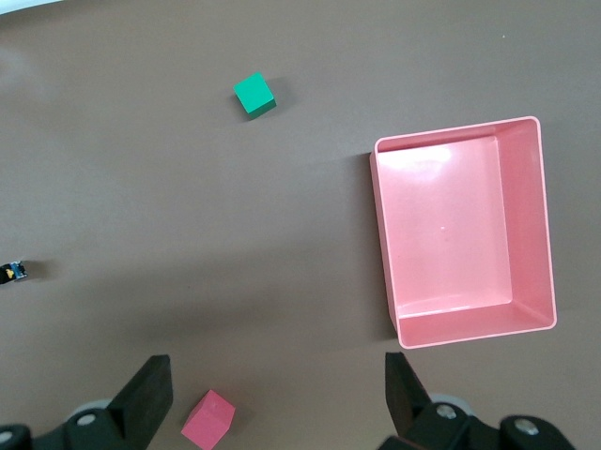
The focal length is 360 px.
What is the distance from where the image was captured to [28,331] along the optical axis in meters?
0.66

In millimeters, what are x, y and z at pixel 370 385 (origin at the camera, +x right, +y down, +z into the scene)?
(124, 293, 664)

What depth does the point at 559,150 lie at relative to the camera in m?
0.62

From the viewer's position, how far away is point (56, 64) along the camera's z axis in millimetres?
611

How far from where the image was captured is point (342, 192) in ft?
2.06

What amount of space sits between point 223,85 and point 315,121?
0.17 m

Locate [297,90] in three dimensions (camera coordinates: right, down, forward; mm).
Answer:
(-9, -230, 612)

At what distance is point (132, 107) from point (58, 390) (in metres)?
0.54

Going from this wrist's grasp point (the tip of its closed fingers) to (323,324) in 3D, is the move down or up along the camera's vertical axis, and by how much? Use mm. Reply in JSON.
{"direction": "down", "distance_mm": 117}

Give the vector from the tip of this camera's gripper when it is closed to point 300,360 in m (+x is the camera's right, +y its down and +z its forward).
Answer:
(0.006, 0.185, 0.496)

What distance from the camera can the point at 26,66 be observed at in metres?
0.61

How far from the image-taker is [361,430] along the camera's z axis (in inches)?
26.49

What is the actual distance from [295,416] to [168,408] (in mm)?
595

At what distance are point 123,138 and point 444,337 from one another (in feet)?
2.05

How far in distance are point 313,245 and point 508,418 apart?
543mm

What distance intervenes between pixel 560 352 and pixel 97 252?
2.800 feet

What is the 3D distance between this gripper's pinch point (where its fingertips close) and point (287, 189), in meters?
0.48

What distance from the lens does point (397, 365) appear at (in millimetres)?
135

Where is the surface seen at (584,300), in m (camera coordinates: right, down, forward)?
(0.503, 0.132, 0.642)

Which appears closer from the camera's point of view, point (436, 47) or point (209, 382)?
point (436, 47)

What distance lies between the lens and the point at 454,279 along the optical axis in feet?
2.10

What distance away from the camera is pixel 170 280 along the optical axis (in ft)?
2.12

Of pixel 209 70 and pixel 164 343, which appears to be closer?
pixel 209 70

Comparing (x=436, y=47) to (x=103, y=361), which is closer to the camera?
(x=436, y=47)

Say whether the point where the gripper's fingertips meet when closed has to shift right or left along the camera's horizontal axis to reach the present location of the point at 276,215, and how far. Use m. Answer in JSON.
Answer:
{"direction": "left", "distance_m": 0.035}
